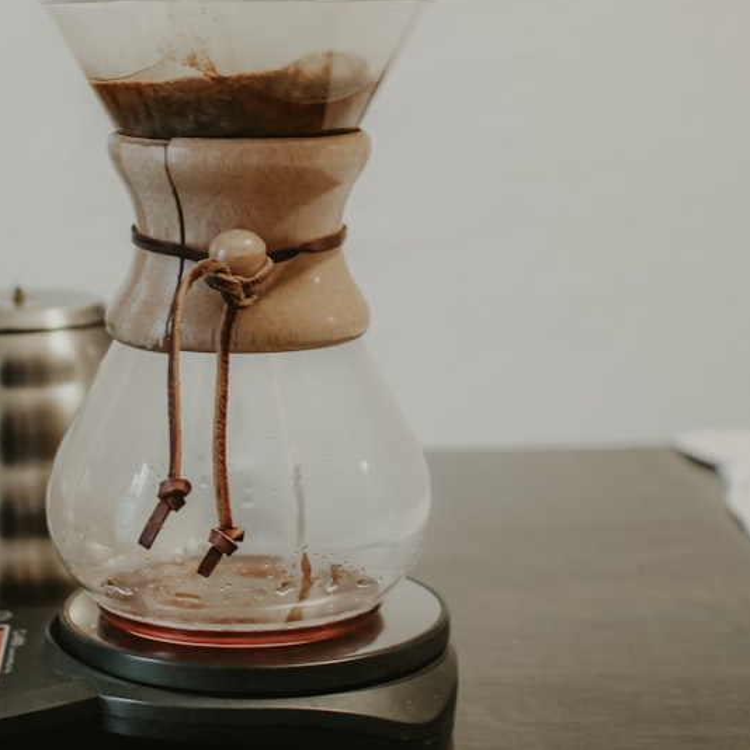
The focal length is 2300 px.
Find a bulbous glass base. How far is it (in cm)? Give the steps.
Location: (280, 493)
Edge pixels: (47, 502), (429, 482)
Size in pixels = √((429 − 47)² + (502 − 482)²) = 383 px
Actual size ≈ 13.1 cm
Distance from the camera = focal length × actual size ÷ size in pixels = 2300 × 13.1 ÷ 383 = 78.7 cm
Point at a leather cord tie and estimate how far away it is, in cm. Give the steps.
Location: (232, 301)
Edge pixels: (198, 573), (235, 231)
Size in pixels = √((235 − 198)² + (573 − 231)²) = 344 px
Actual size ≈ 11.4 cm
Distance from the camera = focal length × actual size ÷ size in pixels = 2300 × 11.4 ÷ 344 = 76.2 cm
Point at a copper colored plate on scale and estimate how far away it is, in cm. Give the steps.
Location: (267, 666)
Edge pixels: (70, 655), (447, 643)
Size in pixels = √((447 − 70)² + (655 − 643)²) = 377 px
Actual size ≈ 12.7 cm
Distance from the camera = focal length × actual size ÷ size in pixels = 2300 × 12.7 ÷ 377 = 77.5 cm
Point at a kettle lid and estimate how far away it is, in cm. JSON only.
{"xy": [17, 311], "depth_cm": 96.4}
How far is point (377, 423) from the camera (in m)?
0.799
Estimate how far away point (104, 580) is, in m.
0.794
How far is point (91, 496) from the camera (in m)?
0.790
